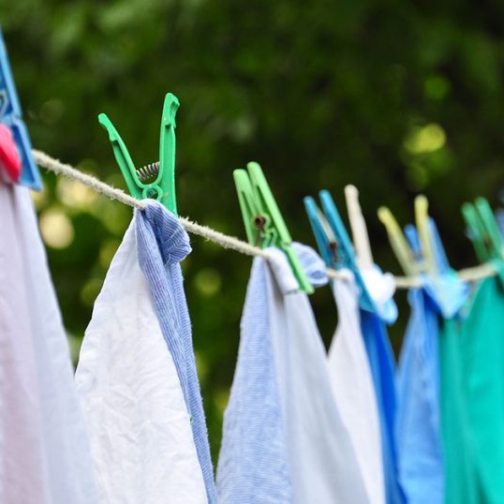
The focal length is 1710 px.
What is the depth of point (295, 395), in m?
0.893
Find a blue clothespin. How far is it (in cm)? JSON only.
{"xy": [336, 243], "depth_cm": 97.6}
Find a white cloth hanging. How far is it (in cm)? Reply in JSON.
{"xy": [31, 364], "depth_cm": 72.6}
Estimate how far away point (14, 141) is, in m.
0.731
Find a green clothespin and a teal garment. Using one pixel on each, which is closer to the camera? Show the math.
Green clothespin: at (266, 218), depth ≈ 89.9 cm
Teal garment: at (480, 399), depth ≈ 110.2 cm
Compare the depths: 89.9 < 110.2
Closer: green clothespin
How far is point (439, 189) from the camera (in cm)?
151.9
